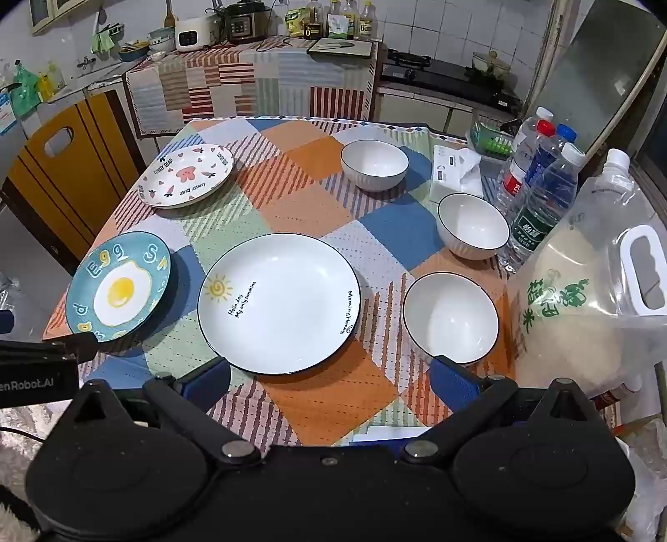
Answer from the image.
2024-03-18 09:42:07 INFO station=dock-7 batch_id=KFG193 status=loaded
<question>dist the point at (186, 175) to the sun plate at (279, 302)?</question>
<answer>Approximately 0.362 m.</answer>
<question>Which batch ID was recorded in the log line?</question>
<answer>The recorded batch ID is KFG193.</answer>
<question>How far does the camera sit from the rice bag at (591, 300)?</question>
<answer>Approximately 0.234 m.</answer>
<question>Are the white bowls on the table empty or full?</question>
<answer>The white bowls are empty.</answer>
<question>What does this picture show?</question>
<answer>A robot's black grippers face a kitchen table with a colorful patchwork cloth, holding plates, white bowls, plastic bottles and a large clear container.</answer>
